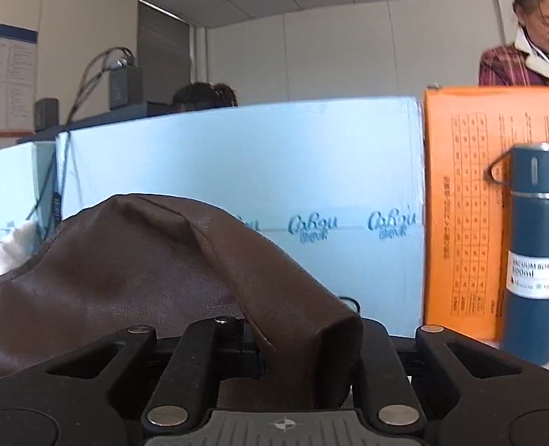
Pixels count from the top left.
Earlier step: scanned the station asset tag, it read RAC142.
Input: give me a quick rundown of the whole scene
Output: Looks like an indoor room with pale wall panels, seen from just behind a black gripper with brown cloth over it. A big light blue box fills the middle, with an orange box and a dark blue bottle to its right. Two people are partly visible in the background, one behind the blue box and one at the top right.
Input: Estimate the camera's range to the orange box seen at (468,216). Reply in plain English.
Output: Looking through the camera, the orange box seen at (468,216) is about 39 centimetres away.
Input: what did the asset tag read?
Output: RAC142
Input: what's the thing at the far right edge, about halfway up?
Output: a dark blue vacuum bottle
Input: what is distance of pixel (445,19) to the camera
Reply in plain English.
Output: The camera is separated from pixel (445,19) by 338 centimetres.
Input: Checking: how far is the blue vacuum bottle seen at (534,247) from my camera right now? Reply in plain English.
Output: In camera coordinates, the blue vacuum bottle seen at (534,247) has a depth of 31 centimetres.
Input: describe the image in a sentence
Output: A black gripper at the bottom of the view has dark brown fabric draped over it, with light blue and orange boxes and a vacuum bottle behind.
